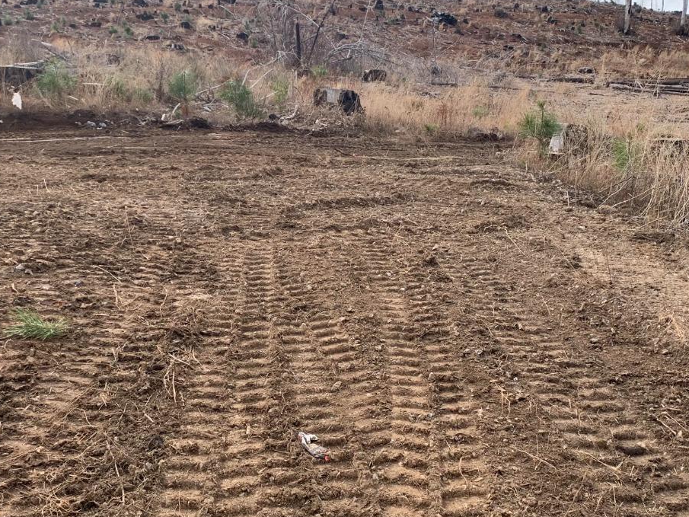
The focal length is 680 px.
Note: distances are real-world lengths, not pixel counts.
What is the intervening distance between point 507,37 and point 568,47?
9.17 ft

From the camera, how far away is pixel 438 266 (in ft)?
16.8

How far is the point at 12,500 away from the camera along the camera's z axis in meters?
2.42

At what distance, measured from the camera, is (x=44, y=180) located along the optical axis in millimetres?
7136

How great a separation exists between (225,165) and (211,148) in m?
1.25

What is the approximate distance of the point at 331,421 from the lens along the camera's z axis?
3.04 meters

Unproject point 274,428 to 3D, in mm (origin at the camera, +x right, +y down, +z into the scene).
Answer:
(-311, 758, 2974)

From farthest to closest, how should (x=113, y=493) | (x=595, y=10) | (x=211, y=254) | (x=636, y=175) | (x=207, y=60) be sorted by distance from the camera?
1. (x=595, y=10)
2. (x=207, y=60)
3. (x=636, y=175)
4. (x=211, y=254)
5. (x=113, y=493)

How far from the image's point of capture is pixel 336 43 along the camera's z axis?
18815 mm

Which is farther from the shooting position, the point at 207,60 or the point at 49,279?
the point at 207,60

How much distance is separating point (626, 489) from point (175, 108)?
10.8 metres

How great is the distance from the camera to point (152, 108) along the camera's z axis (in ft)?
39.7

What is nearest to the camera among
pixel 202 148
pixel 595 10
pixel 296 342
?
pixel 296 342

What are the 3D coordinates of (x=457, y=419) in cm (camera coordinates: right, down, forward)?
(52, 74, 306)

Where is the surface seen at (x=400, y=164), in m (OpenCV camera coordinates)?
(0.76, -1.24, 9.12)

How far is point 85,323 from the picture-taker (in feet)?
12.8

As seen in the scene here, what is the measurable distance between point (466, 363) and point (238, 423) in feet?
4.25

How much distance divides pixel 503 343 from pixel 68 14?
28.3 meters

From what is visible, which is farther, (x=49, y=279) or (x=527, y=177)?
(x=527, y=177)

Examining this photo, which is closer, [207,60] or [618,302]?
[618,302]

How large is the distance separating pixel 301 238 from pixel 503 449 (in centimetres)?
329

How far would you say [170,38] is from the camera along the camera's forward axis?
80.1 feet

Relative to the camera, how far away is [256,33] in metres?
23.9
